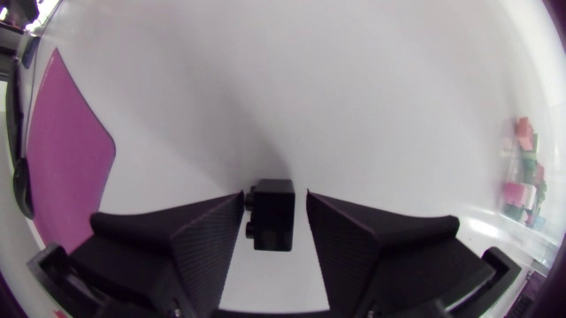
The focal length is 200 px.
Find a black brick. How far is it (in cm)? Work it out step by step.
Location: (272, 216)
Endpoints: (250, 215), (294, 215)
Span in pixels = 294 − 250 = 44 px
Actual span ≈ 2.1 cm
Depth = focal length × actual span ÷ span in pixels = 200 × 2.1 ÷ 44 = 9.5 cm
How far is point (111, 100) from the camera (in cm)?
12.5
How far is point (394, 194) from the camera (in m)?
0.118
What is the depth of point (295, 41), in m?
0.119
